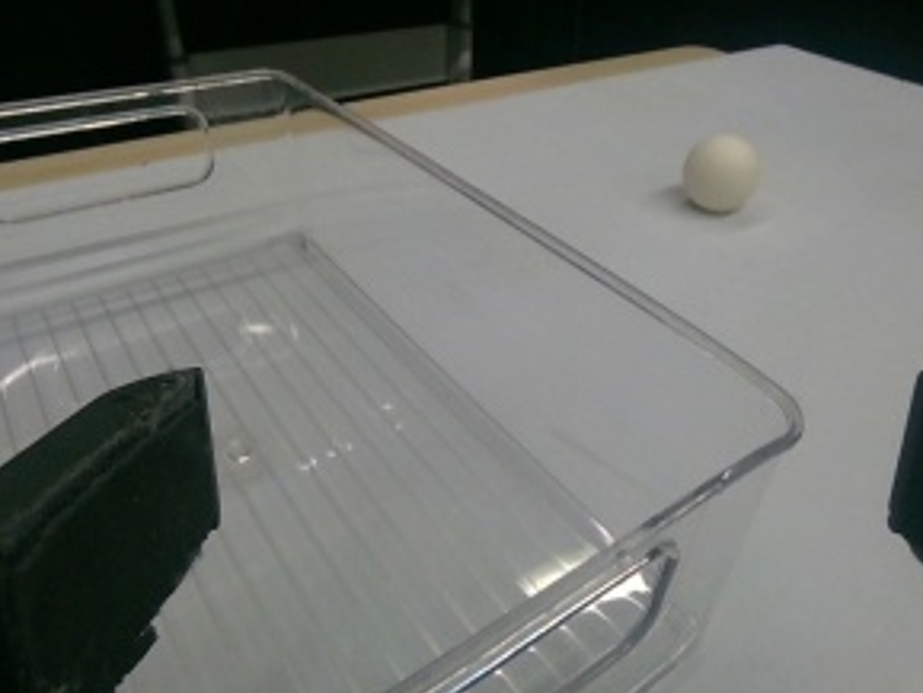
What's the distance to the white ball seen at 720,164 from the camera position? 36.3 cm
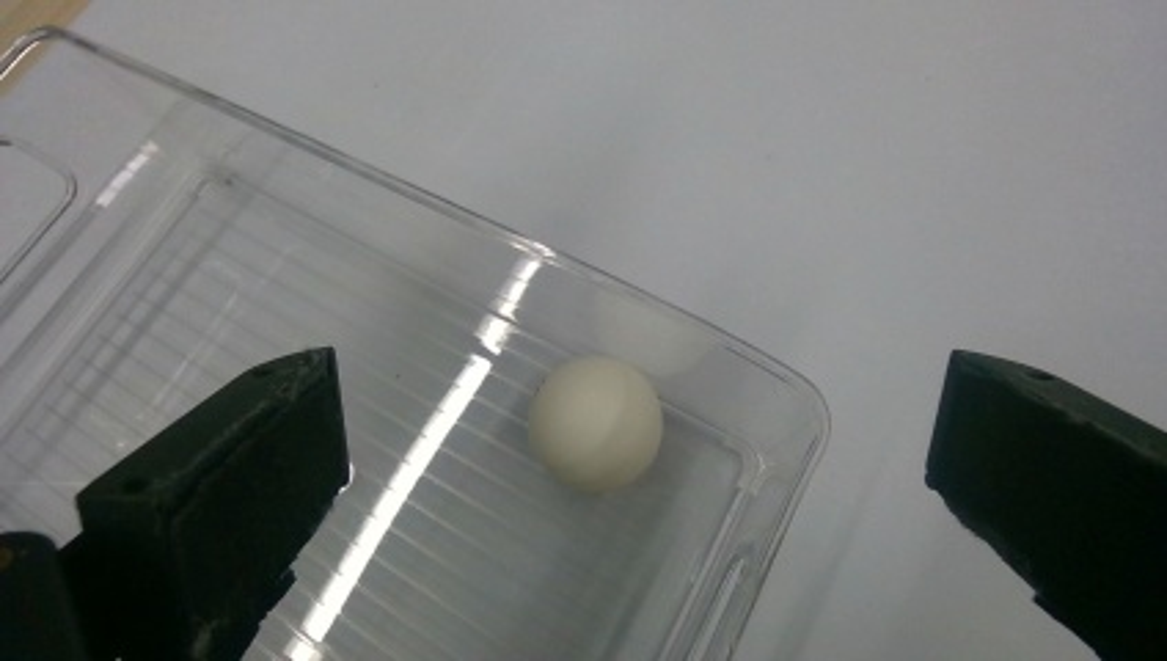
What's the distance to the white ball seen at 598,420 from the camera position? 16.8 cm
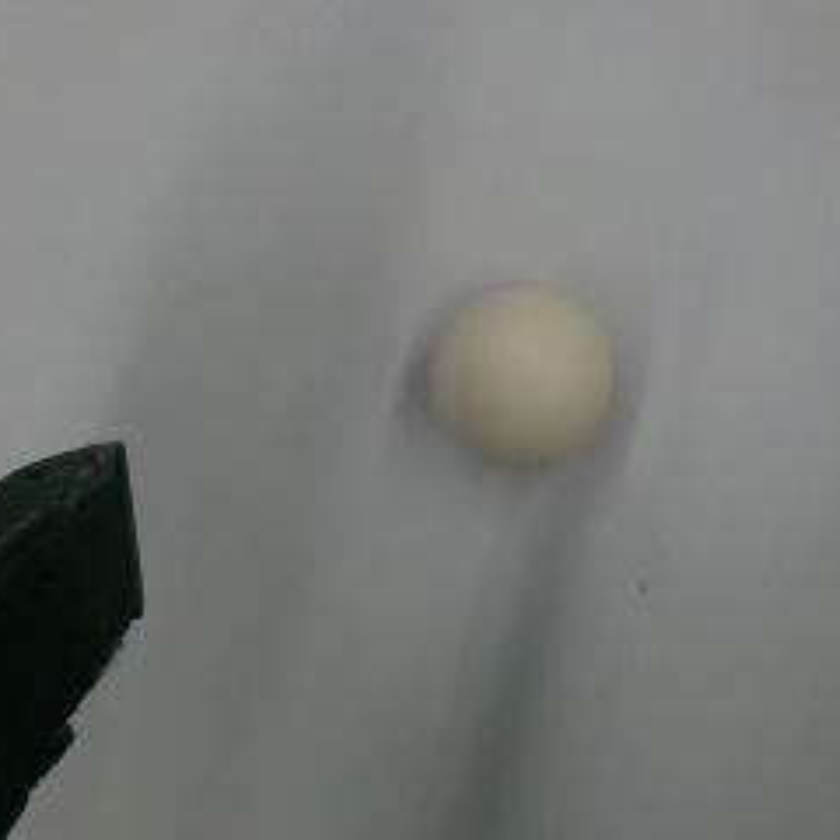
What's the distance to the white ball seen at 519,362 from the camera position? 15.7 cm
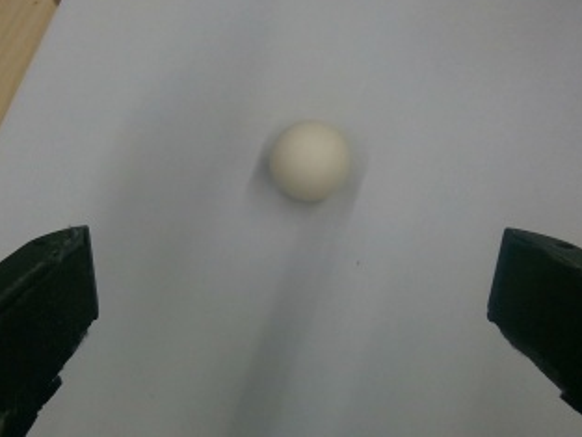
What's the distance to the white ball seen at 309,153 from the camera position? 19.3 cm
